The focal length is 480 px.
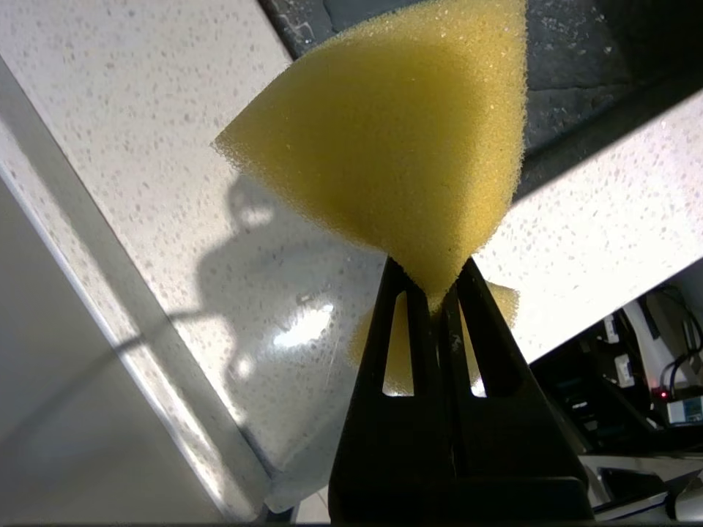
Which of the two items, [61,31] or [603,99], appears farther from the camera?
[603,99]

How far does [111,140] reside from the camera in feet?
1.032

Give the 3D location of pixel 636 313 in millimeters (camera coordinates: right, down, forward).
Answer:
(637, 112, 1005)

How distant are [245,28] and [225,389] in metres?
0.233

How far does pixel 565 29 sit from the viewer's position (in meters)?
0.513

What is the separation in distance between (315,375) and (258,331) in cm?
4.8

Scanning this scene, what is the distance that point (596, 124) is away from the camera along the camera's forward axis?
492mm

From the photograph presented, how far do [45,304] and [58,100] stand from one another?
0.432ft

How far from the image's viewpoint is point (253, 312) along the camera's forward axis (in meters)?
0.318

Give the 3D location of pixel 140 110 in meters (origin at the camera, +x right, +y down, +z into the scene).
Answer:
(-0.133, -0.097, 0.313)

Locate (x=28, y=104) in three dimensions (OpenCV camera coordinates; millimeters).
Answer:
(-199, -98, 311)

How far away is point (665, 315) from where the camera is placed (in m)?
1.000

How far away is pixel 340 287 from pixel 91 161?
17.8 cm

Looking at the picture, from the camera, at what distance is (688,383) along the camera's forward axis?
97.6cm

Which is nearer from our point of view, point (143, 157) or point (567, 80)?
point (143, 157)

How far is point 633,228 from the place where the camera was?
307 mm

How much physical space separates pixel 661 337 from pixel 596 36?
76.5 centimetres

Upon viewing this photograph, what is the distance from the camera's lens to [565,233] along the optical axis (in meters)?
0.309

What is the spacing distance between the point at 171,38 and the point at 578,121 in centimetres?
41.9

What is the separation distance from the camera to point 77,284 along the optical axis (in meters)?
0.274

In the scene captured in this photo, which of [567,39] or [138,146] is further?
[567,39]
